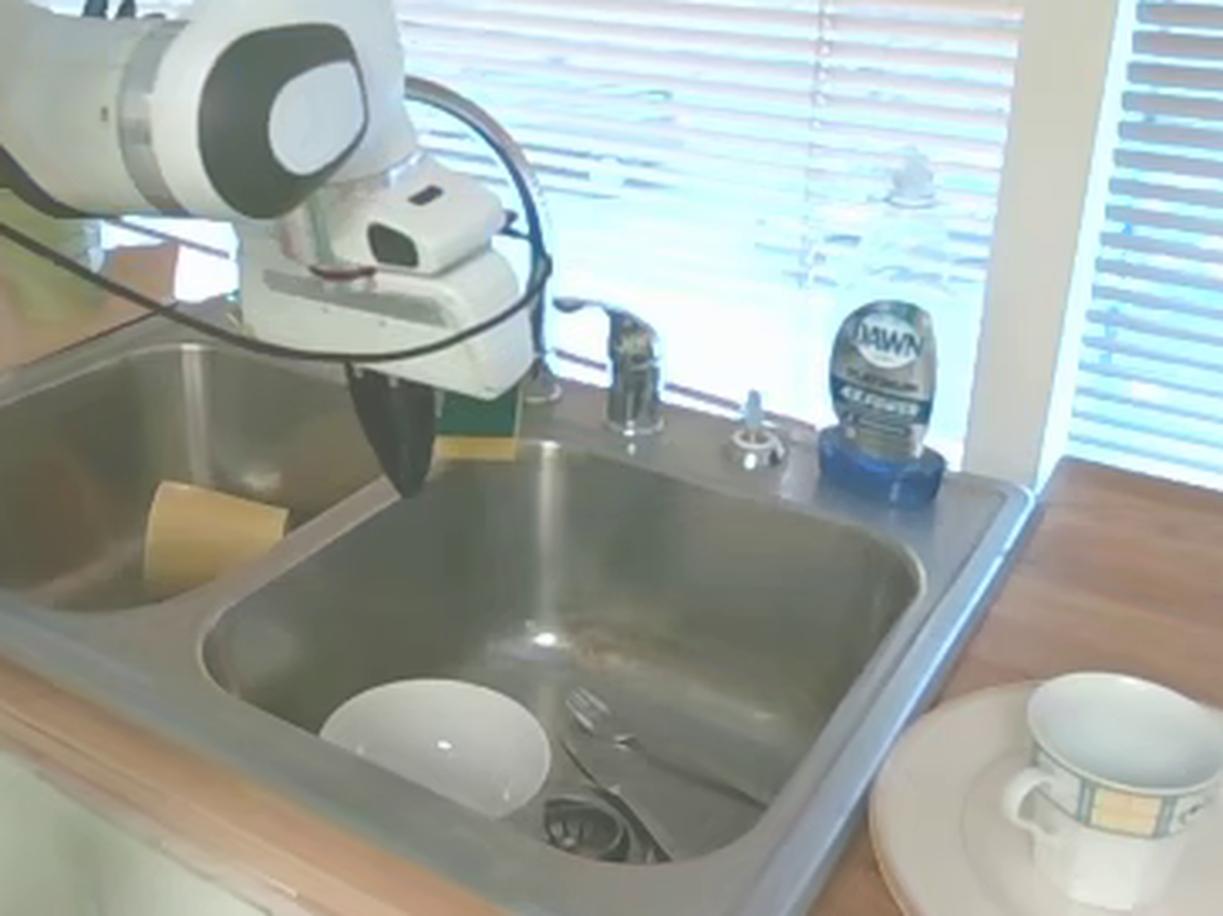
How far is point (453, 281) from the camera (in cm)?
67.8
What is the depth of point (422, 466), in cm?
81.0
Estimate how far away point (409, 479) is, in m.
0.806
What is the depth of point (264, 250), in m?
0.771
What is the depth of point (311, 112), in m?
0.602
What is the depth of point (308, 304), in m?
0.771
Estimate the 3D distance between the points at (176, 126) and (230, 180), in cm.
3.2
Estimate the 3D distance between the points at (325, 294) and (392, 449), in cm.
10.6
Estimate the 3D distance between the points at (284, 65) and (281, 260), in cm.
19.6
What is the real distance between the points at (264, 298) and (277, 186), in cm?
20.6
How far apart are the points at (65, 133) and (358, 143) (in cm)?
13.5
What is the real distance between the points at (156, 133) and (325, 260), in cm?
14.0
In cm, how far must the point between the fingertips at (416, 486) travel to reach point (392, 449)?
3.5
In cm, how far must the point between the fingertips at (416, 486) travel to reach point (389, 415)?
6.1
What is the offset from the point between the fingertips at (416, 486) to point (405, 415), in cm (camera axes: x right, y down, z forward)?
-0.3, -4.4, -5.1
